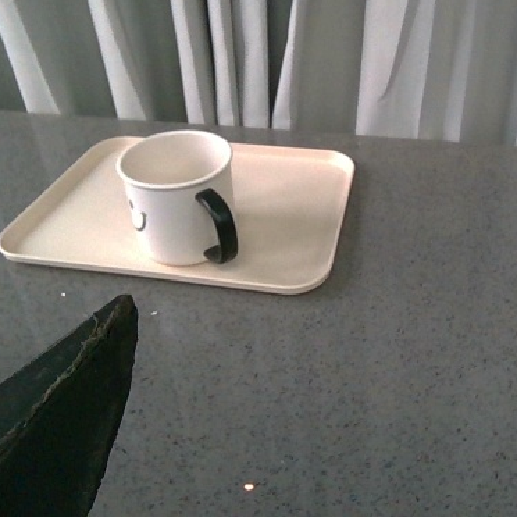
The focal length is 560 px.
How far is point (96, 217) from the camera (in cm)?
53.8
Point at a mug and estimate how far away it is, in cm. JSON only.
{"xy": [199, 217], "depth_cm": 44.2}
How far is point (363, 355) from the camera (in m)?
0.390
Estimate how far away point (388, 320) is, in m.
0.418
